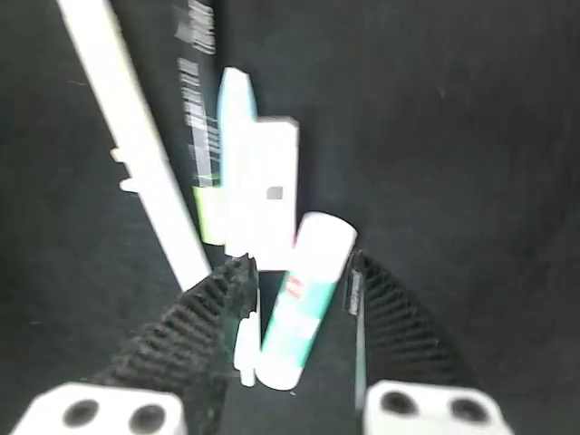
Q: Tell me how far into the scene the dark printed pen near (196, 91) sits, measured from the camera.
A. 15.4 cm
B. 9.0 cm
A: A
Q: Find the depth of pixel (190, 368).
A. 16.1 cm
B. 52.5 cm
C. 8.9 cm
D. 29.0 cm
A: C
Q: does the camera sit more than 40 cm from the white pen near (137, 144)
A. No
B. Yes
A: A
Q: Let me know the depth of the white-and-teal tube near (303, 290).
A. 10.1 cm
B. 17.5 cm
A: B
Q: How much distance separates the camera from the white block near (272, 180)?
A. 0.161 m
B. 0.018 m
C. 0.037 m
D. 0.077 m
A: A
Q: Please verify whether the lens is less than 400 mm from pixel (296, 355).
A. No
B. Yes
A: B
